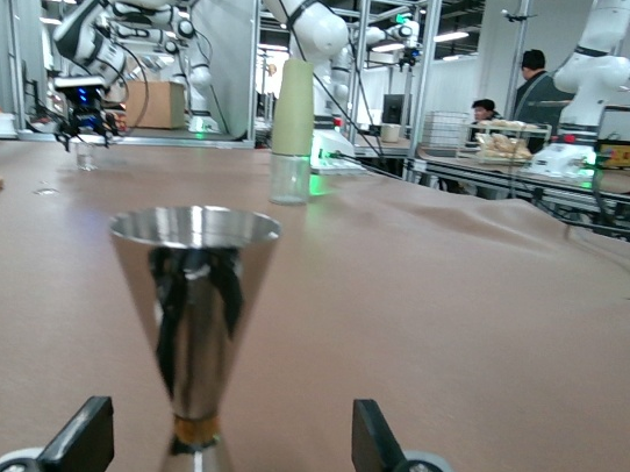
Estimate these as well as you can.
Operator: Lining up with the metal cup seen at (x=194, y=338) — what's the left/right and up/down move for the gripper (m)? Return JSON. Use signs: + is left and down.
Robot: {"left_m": 0.007, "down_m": -0.040}
